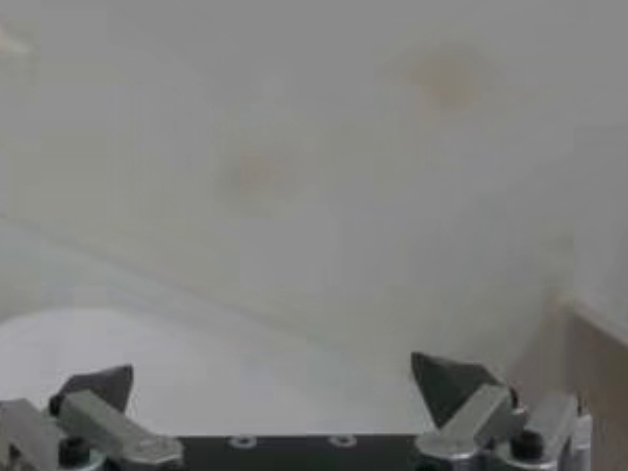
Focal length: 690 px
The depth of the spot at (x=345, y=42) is 72.6 cm.
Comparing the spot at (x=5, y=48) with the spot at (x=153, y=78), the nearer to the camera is the spot at (x=5, y=48).
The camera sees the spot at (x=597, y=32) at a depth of 78.2 cm.
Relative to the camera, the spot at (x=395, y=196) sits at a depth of 77.0 cm.
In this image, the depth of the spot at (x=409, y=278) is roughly 79.3 cm.
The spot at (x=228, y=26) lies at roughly 69.8 cm from the camera.
